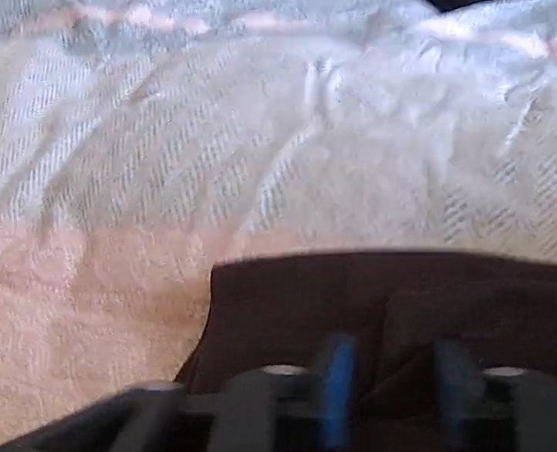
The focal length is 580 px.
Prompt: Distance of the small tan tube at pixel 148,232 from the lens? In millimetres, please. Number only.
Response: small tan tube not visible

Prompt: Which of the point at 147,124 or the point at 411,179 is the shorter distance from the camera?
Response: point at 411,179

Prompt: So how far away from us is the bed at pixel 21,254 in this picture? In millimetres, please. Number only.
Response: 304

